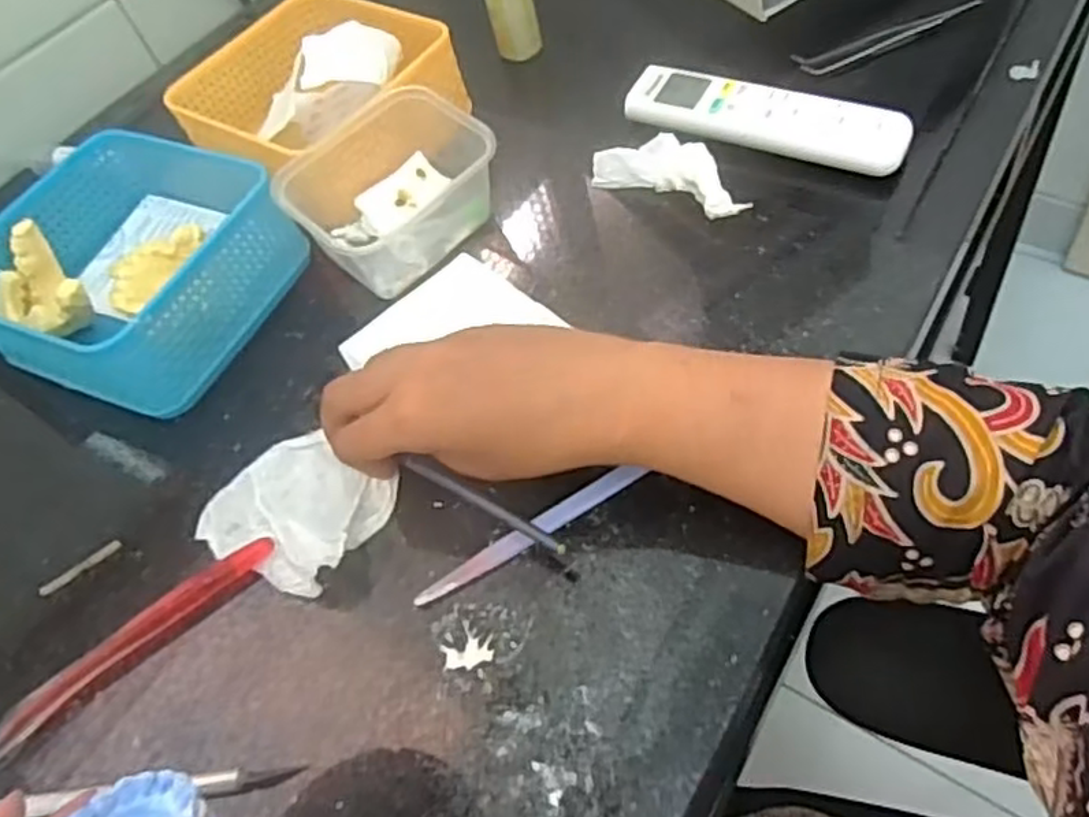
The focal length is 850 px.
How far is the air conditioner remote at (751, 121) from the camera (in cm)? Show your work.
Edge pixels: (628, 91), (908, 152)
Physical span ~ 18.1 cm
Span in pixels = sqrt((908 - 628)**2 + (152 - 91)**2) = 287 px
Distance = focal length * physical span / span in pixels = 850 * 18.1 / 287 = 53.6 cm
